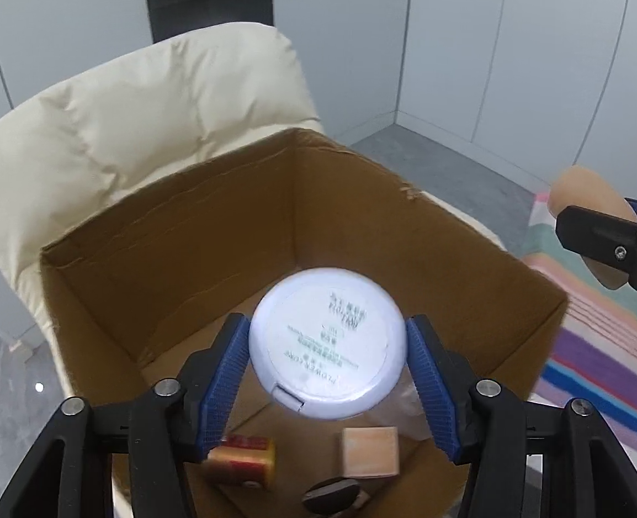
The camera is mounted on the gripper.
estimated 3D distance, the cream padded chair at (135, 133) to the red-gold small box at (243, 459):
393 mm
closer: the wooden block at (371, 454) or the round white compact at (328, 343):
the round white compact
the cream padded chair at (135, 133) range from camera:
370 mm
